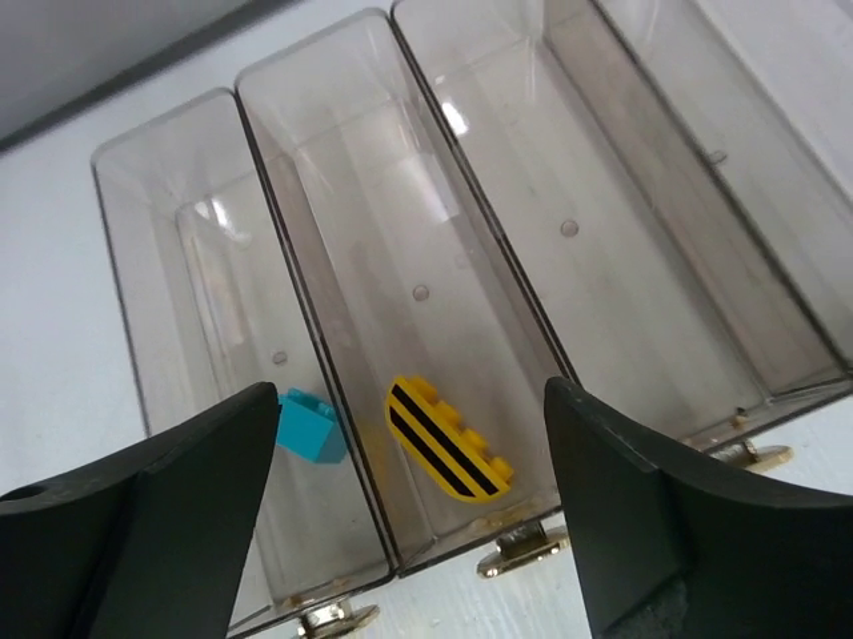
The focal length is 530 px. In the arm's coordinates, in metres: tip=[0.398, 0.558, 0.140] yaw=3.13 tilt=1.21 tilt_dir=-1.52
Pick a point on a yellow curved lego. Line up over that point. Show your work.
Yellow curved lego: at (451, 453)
Where the gripper would land: (440, 424)
Offset right in the picture ≈ 0.004 m
Offset up in the picture ≈ -0.011 m
Picture right, in the arm's axes = (cos(yaw), sin(yaw)) = (cos(3.13), sin(3.13)) = (-1.000, 0.012)
Picture up, in the arm's axes = (-sin(yaw), cos(yaw)) = (-0.012, -1.000)
Move = offset right × picture right + offset up × picture up = 0.004 × (-1.000, 0.012) + (-0.011) × (-0.012, -1.000) = (-0.004, 0.011) m
Goal = tip + move = (0.398, 0.558) + (-0.004, 0.011) = (0.394, 0.569) m
Length of the move = √((-0.004)² + 0.011²) = 0.012 m
Lined up before the move (within 0.02 m)? 0.012 < 0.02, so yes
